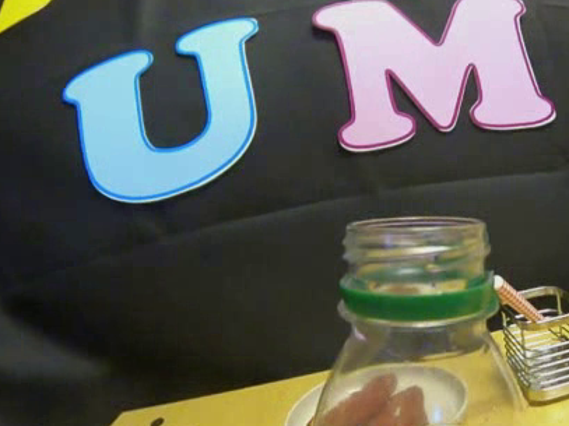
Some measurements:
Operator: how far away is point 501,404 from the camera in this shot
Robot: About 7.7 cm.
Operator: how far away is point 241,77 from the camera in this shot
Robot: About 66.4 cm.
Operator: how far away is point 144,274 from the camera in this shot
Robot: About 64.9 cm.
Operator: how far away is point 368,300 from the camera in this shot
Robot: About 8.5 cm.
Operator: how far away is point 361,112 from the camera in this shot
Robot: About 65.4 cm.
